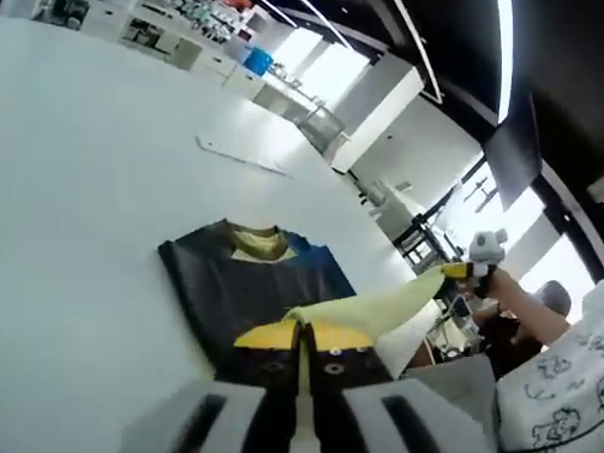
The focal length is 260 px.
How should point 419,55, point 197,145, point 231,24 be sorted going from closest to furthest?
point 197,145 < point 419,55 < point 231,24

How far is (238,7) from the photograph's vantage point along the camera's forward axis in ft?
15.169

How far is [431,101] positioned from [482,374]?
5811 mm

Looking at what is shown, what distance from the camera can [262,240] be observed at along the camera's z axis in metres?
0.416

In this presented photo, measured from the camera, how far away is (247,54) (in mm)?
2328

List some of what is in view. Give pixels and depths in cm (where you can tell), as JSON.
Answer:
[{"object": "garment", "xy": [255, 282], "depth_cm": 33.9}, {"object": "white counter", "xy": [51, 174]}]

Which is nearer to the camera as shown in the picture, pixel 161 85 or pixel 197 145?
pixel 197 145

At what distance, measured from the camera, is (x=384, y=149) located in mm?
5163

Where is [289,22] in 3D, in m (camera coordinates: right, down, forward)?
(-0.350, -5.956, 5.641)

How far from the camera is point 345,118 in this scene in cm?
440.5

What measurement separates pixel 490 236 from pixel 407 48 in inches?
177.96

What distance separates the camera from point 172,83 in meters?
0.633

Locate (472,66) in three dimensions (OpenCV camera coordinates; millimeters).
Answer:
(2575, -2352, 2576)

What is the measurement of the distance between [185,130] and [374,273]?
0.583m

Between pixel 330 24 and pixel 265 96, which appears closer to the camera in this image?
pixel 265 96

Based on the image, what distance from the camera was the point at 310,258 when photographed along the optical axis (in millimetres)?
470

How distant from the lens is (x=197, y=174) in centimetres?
42.6

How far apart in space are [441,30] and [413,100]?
2.466 metres
